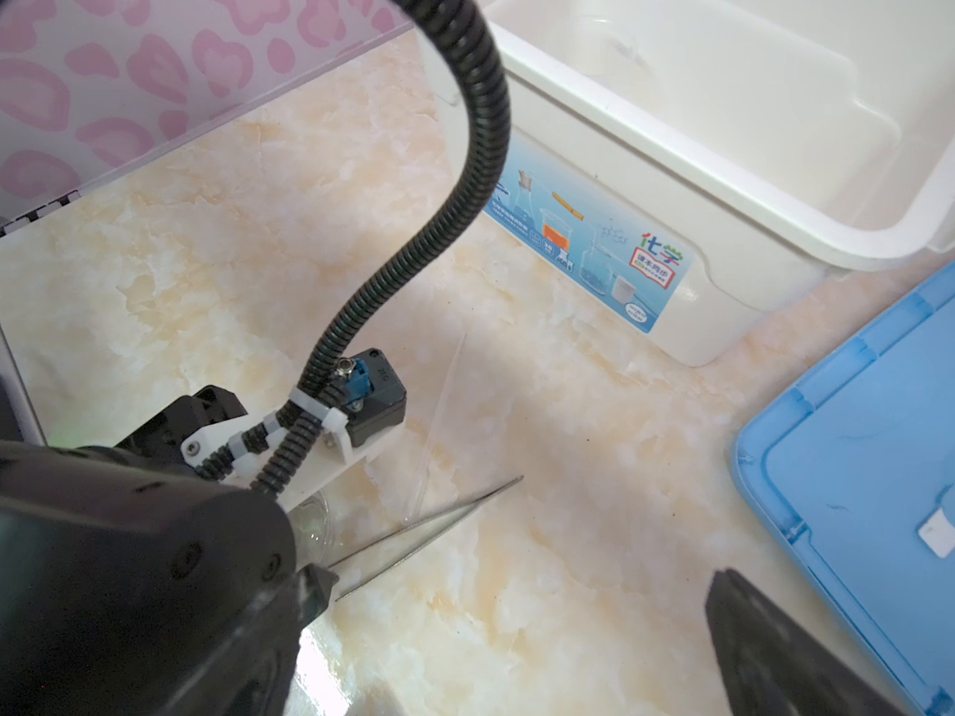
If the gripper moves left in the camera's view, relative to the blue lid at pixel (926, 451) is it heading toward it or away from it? Away from it.
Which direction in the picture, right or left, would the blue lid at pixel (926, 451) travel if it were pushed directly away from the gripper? Right.
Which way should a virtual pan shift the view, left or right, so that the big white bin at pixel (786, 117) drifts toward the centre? Right.
